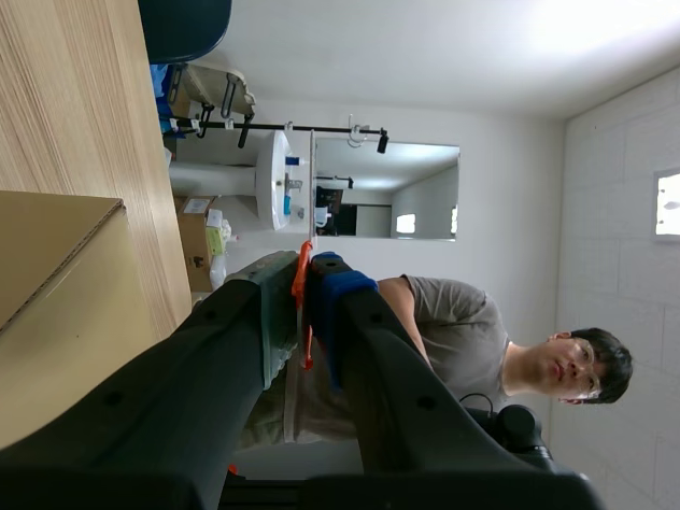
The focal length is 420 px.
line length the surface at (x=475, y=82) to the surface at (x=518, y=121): 0.59 meters.
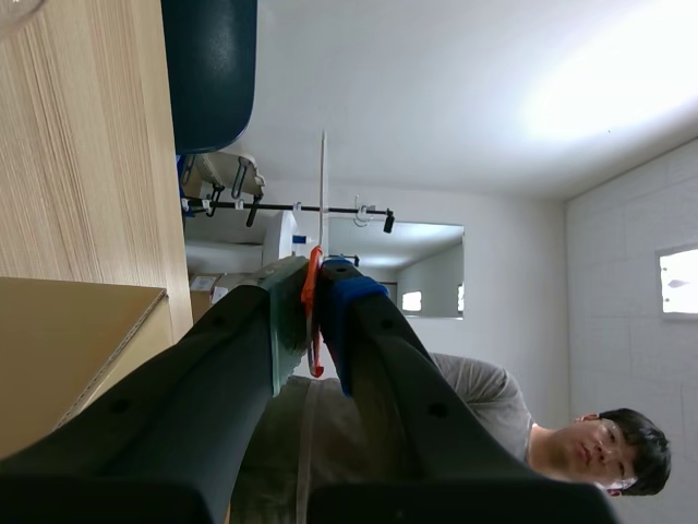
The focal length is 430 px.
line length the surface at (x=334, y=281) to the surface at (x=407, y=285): 3.01 meters.
